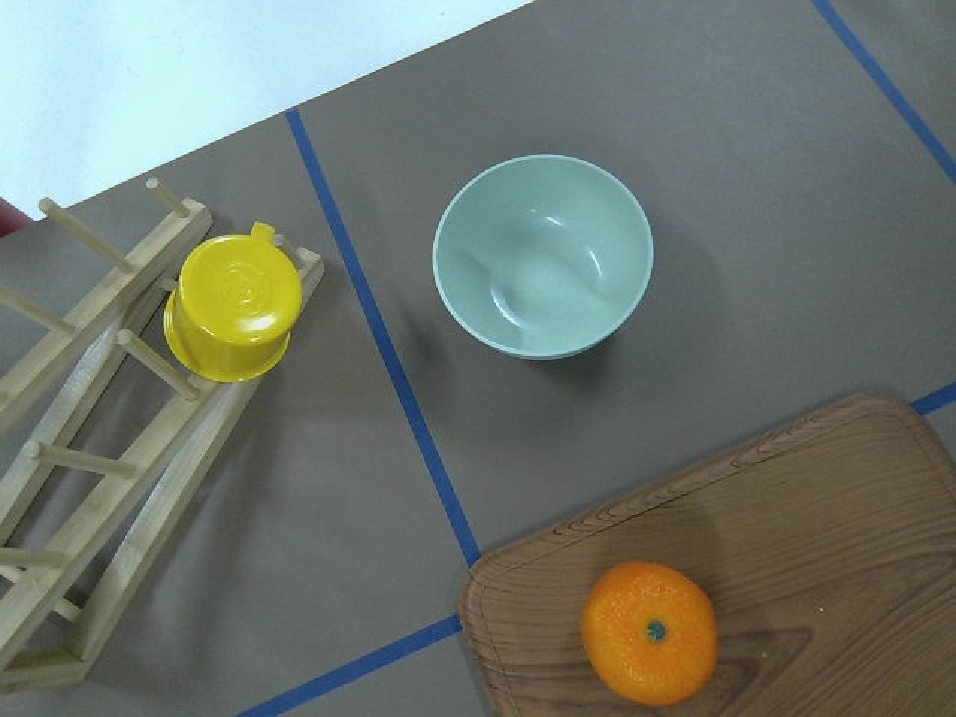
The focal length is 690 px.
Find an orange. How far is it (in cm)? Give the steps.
Pixel: (649, 623)
Endpoints: (581, 634), (716, 634)
Size in the image = 716 - 581 = 135 px
Physical size ≈ 6.7 cm
Distance = focal length × physical size / size in the image = 690 × 6.7 / 135 = 34.2 cm
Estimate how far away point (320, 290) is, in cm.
50.5
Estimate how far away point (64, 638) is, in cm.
44.4
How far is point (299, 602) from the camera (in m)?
0.44
